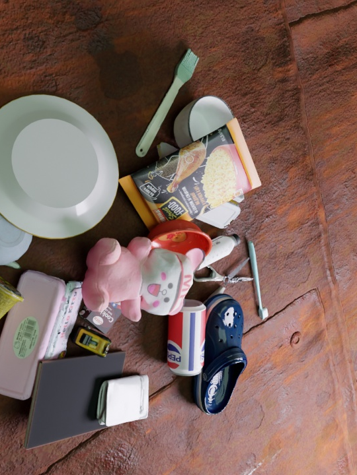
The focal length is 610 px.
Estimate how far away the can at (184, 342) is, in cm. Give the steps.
Edge pixels: (188, 299), (184, 376)
Physical span across the view ≈ 14.6 cm
Span in the image = sqrt((188 - 184)^2 + (376 - 299)^2) = 77 px
Depth = focal length * physical span / span in the image = 610 * 14.6 / 77 = 115.7 cm
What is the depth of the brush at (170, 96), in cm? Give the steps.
Edge pixels: (193, 52), (141, 157)
Physical span across the view ≈ 21.0 cm
Span in the image = sqrt((193 - 141)^2 + (157 - 52)^2) = 117 px
Depth = focal length * physical span / span in the image = 610 * 21.0 / 117 = 109.5 cm
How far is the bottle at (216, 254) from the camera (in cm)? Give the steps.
Edge pixels: (200, 264), (239, 243)
Physical span across the view ≈ 8.6 cm
Span in the image = sqrt((239 - 200)^2 + (264 - 243)^2) = 44 px
Depth = focal length * physical span / span in the image = 610 * 8.6 / 44 = 119.2 cm
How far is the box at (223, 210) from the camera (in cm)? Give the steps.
Edge pixels: (158, 153), (240, 210)
Physical span across the view ≈ 18.7 cm
Span in the image = sqrt((240 - 158)^2 + (210 - 153)^2) = 100 px
Depth = focal length * physical span / span in the image = 610 * 18.7 / 100 = 114.1 cm
